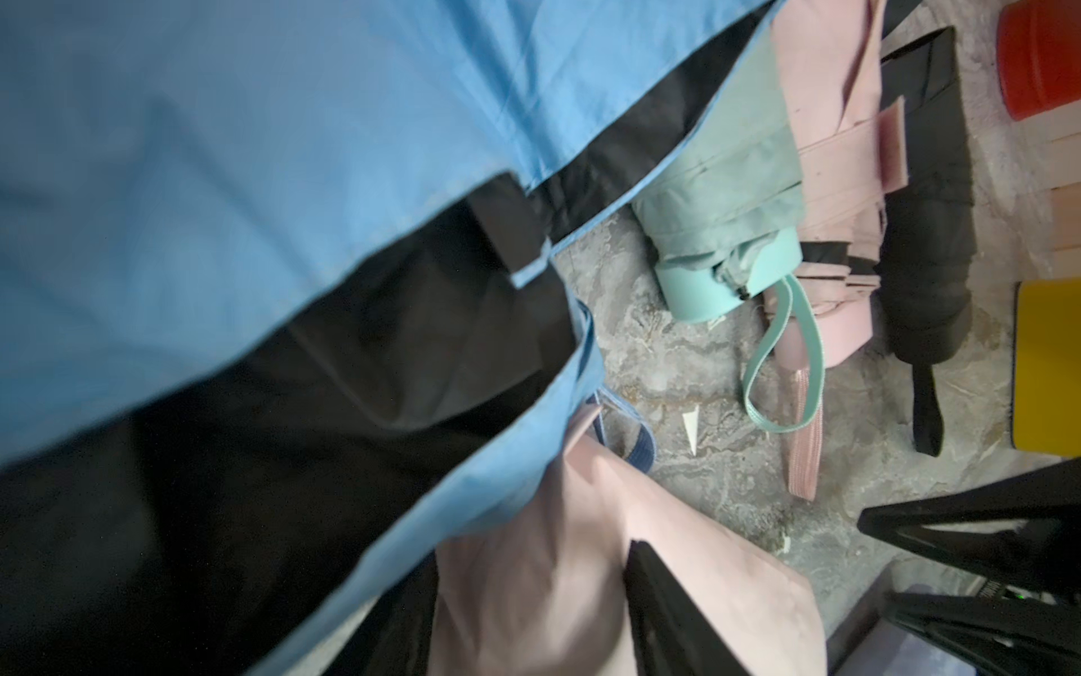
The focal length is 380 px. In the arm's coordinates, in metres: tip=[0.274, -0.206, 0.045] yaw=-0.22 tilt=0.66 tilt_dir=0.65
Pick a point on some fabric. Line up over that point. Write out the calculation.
Fabric: at (929, 247)
Going straight down, the gripper lands at: (488, 513)
Error right in the image ≈ 0.230 m
Error up in the image ≈ 0.100 m
Image right, in the arm's axes = (cos(yaw), sin(yaw)) = (cos(-0.22), sin(-0.22)) = (0.976, -0.218)
Image up, in the arm's axes = (-sin(yaw), cos(yaw)) = (0.218, 0.976)
Move = error right × image right + error up × image up = 0.230 × (0.976, -0.218) + 0.100 × (0.218, 0.976) = (0.246, 0.047) m
Target = tip + move = (0.274, -0.206) + (0.246, 0.047) = (0.520, -0.159) m
Length of the move = √(0.246² + 0.047²) = 0.250 m
Already lined up (within 0.02 m)? 0.250 ≥ 0.02, so no
